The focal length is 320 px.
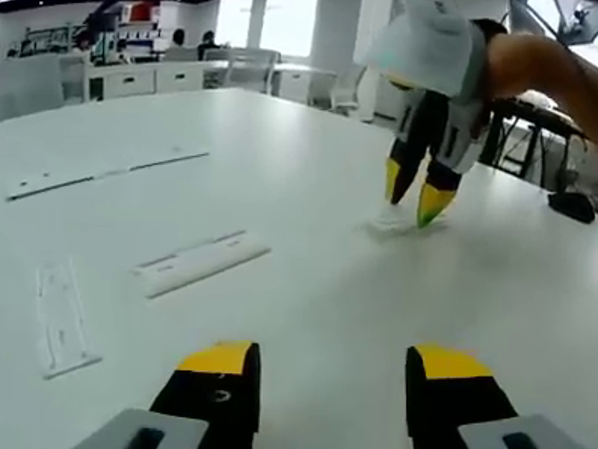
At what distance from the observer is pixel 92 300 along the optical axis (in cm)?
17.9

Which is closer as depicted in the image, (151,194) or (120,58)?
(151,194)

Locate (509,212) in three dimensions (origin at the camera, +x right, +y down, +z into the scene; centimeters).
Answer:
(28.7, -1.1, 37.0)

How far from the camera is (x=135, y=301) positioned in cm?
18.7

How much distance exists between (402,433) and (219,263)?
16.8cm

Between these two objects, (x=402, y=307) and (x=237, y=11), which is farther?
(x=237, y=11)

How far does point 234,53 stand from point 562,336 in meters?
2.781

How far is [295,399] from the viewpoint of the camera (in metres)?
0.144

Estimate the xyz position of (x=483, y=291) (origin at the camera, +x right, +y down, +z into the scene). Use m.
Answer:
(0.148, 0.058, 0.226)

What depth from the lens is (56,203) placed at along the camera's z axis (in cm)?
27.2

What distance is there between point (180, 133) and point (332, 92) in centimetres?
314.6

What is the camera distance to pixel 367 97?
166.77 inches

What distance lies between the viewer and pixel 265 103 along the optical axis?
0.860 m

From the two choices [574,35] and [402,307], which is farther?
[574,35]

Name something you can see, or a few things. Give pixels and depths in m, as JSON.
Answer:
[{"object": "holder", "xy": [198, 262], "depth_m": 0.232}, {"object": "cover", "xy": [390, 224], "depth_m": 0.311}]

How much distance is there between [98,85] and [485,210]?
2404mm

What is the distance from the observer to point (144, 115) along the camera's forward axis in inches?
24.25

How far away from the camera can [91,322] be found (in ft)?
0.533
